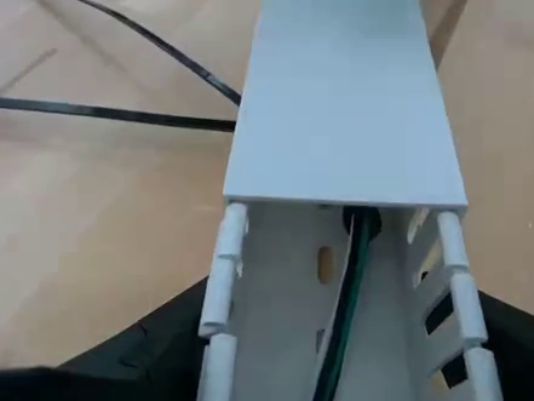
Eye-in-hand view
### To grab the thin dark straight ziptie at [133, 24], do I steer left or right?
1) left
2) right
1) left

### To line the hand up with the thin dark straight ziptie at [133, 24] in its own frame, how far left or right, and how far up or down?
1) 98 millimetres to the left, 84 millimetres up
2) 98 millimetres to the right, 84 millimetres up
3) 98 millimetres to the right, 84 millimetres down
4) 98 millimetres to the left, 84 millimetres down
1) 98 millimetres to the left, 84 millimetres up

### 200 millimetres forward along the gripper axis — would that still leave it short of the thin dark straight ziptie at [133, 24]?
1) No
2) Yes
1) No

